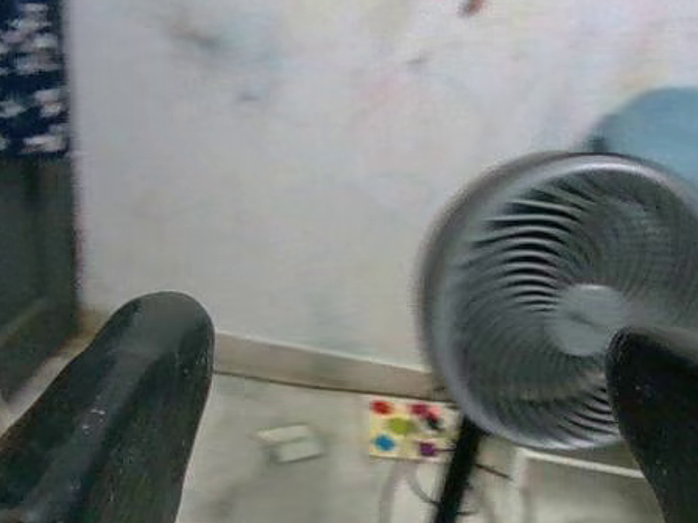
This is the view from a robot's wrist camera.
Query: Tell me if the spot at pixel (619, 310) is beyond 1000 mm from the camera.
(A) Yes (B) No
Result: B
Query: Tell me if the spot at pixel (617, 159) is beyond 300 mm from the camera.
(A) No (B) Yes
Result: B
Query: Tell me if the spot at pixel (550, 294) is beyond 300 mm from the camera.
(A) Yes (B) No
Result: A
